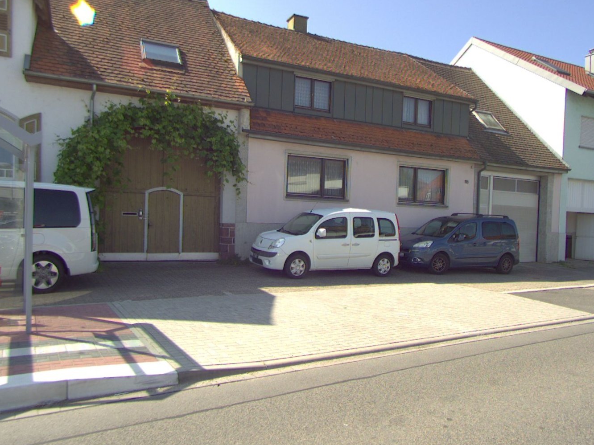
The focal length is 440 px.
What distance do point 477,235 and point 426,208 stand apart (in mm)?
2517

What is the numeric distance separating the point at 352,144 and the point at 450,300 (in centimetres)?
686

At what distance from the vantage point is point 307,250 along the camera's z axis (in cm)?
1120

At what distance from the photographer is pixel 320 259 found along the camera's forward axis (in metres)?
11.5

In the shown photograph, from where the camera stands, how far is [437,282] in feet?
36.8

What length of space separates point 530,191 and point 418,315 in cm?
1435

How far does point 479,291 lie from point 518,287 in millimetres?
1575

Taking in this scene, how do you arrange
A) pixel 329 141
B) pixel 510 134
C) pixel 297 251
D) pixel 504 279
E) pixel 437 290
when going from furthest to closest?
1. pixel 510 134
2. pixel 329 141
3. pixel 504 279
4. pixel 297 251
5. pixel 437 290

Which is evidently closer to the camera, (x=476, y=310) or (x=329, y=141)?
(x=476, y=310)

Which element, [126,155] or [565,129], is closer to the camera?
[126,155]

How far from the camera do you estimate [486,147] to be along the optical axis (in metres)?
17.6

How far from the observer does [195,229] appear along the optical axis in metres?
12.7

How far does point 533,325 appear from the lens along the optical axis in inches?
298

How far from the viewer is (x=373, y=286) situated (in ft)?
33.6

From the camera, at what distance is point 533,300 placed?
9.55m

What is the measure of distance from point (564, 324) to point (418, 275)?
15.7 feet

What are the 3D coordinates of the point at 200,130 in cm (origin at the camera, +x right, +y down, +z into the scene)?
(-267, -246, 1211)

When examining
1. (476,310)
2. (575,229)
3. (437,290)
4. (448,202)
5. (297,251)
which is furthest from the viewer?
(575,229)

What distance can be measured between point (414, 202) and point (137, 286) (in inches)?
418

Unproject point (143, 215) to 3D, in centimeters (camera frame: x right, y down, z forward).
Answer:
(-431, -18, 1209)

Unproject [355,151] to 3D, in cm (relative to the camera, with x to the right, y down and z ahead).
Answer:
(193, -227, 1481)

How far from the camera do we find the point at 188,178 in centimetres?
1265

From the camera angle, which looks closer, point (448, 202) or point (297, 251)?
point (297, 251)
